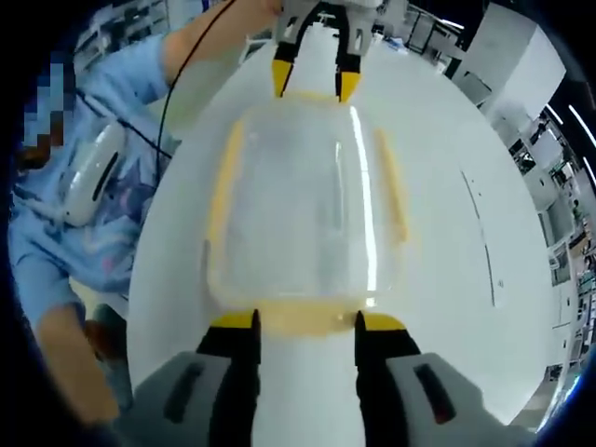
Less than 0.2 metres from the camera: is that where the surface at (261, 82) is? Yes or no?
No.
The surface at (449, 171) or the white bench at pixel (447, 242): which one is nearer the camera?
The white bench at pixel (447, 242).
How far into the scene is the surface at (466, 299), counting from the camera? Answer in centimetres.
Roughly 21.3 centimetres.
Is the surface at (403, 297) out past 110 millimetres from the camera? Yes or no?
Yes.
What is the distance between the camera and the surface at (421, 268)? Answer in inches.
Roughly 8.9 inches.
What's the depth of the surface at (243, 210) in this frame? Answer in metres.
Roughly 0.216 metres.
